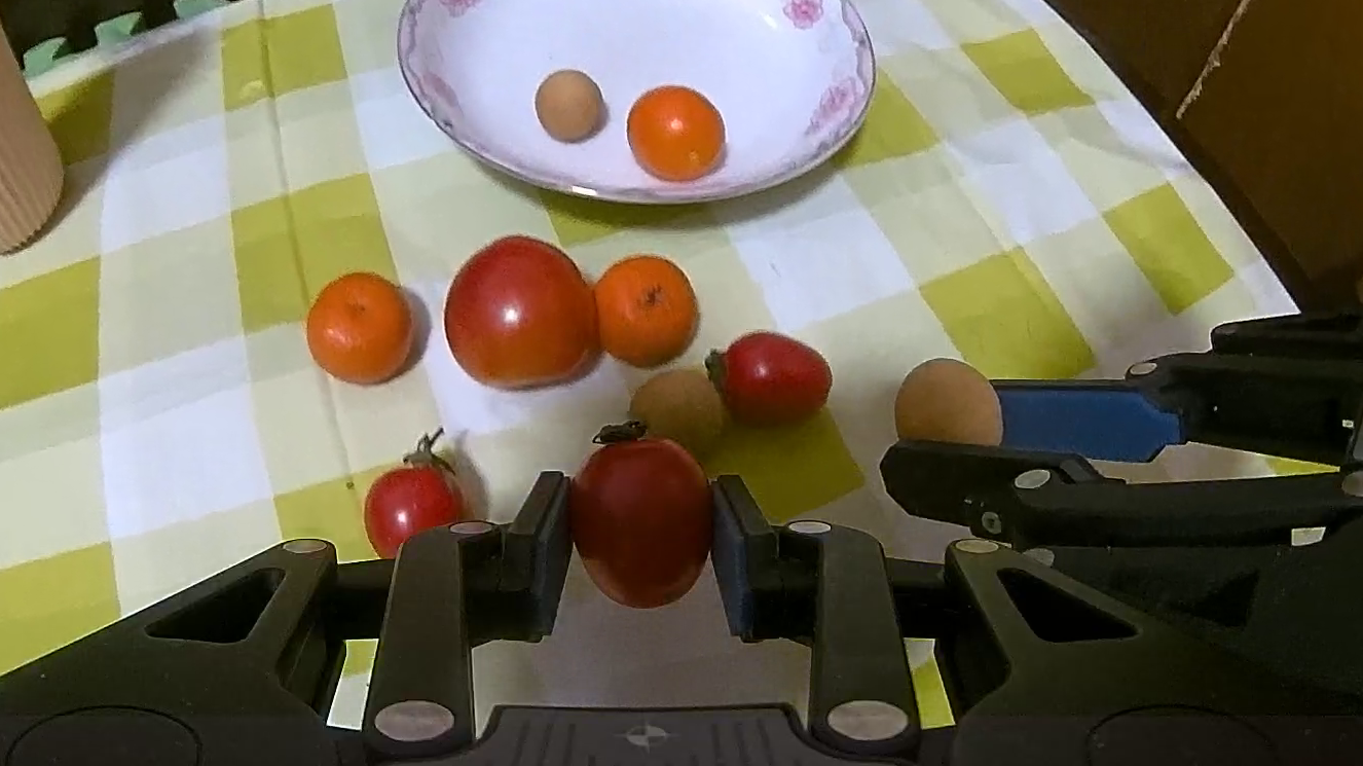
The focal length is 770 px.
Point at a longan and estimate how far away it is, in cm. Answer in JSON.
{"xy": [568, 103], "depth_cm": 25.9}
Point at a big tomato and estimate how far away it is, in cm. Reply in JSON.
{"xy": [520, 312], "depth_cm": 20.4}
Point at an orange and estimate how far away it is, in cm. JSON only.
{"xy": [676, 132], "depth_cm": 24.7}
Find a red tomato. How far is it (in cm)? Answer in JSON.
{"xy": [640, 522], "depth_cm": 13.8}
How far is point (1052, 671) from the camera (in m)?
0.062
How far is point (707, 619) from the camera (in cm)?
19.7
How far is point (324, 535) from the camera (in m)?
0.195
